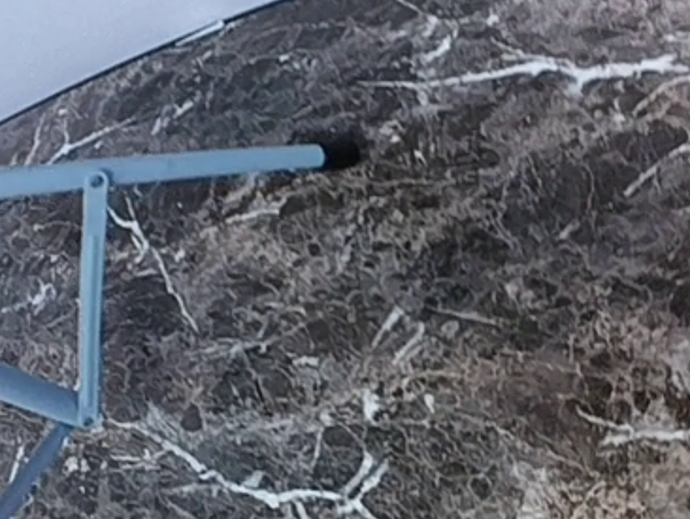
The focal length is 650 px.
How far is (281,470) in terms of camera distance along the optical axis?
0.32 metres

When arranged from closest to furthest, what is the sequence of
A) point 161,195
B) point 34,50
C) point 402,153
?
point 402,153 < point 161,195 < point 34,50

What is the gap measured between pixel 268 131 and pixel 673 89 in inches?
10.27

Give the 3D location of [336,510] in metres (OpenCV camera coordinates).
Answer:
(-0.005, 0.119, 0.291)

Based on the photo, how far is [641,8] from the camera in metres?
0.33

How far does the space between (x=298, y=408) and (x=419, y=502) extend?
84 mm

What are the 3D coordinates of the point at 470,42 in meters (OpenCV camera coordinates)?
(0.077, -0.134, 0.380)

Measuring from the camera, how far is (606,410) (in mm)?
251

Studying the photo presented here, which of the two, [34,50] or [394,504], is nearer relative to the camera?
[394,504]

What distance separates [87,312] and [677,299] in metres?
0.28

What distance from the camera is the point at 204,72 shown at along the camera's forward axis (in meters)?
0.51

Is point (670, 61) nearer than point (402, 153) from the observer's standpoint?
Yes

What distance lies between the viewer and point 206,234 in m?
0.42

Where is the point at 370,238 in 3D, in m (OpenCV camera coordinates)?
(0.014, -0.011, 0.352)

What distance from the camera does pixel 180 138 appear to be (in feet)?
1.59

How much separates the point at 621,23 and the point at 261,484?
1.057 feet

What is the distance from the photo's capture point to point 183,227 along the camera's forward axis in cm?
43.5

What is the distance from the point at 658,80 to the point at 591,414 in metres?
0.18

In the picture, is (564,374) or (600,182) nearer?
(564,374)

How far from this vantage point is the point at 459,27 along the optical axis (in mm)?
390

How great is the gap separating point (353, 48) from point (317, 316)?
19.6cm

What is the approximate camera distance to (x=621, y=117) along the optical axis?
30.7 centimetres

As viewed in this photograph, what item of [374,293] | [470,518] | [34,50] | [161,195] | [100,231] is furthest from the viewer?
[34,50]
